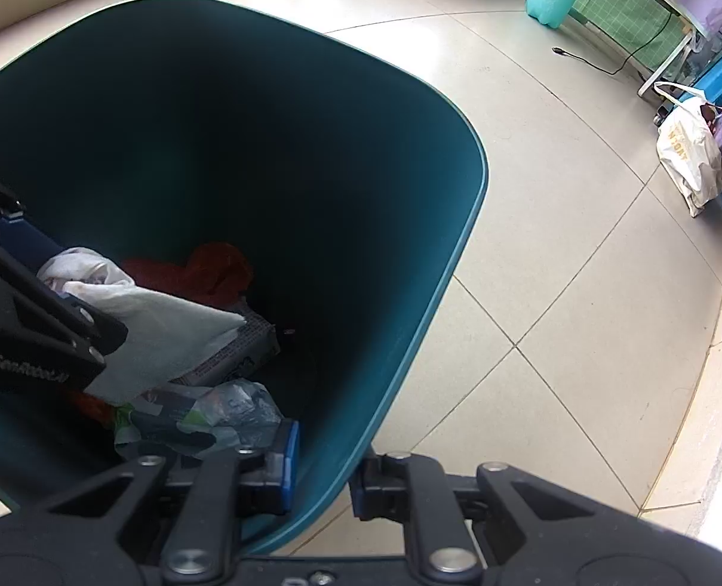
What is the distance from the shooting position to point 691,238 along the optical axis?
0.755 metres

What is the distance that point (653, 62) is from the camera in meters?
1.125

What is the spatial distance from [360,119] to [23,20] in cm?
93.6

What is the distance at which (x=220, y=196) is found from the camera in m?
0.313

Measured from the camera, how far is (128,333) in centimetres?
18.1

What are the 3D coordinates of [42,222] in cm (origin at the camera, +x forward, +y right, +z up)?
(21.8, -19.4, 4.8)

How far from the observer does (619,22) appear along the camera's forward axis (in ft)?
3.850

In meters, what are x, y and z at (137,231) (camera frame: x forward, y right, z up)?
(0.299, -0.166, 0.049)

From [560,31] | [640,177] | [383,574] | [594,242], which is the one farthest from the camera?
[560,31]

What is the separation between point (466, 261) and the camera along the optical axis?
0.528 metres

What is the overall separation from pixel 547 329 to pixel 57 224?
20.48 inches

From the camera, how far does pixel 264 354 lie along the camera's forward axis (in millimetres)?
390

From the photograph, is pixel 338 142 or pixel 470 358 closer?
pixel 338 142

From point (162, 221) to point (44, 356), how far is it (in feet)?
0.774

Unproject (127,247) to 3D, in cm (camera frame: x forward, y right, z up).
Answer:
(30.1, -17.7, 3.8)

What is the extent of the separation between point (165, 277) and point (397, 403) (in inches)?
9.66

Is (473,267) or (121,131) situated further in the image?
(473,267)

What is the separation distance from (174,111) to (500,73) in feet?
2.535

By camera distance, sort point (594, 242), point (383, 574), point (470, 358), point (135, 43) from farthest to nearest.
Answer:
1. point (594, 242)
2. point (470, 358)
3. point (135, 43)
4. point (383, 574)

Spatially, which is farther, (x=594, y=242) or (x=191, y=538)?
(x=594, y=242)

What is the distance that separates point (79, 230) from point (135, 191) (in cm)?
4.9

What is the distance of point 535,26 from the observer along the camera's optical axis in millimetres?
1057

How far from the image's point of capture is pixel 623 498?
1.418 ft
